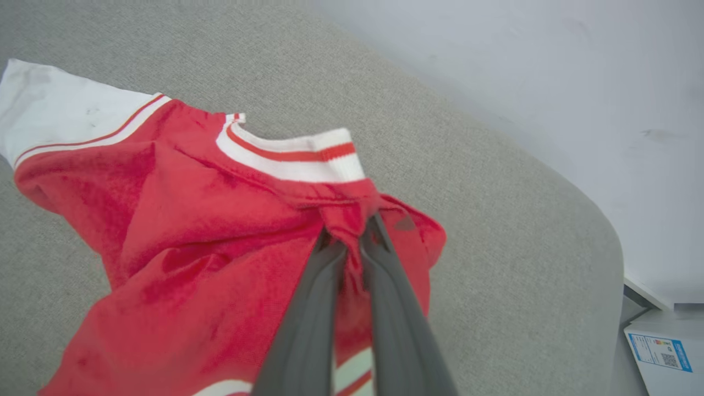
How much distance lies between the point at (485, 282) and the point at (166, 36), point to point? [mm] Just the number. 392
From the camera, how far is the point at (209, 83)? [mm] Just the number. 249
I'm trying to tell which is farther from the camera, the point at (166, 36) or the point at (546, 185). point at (546, 185)
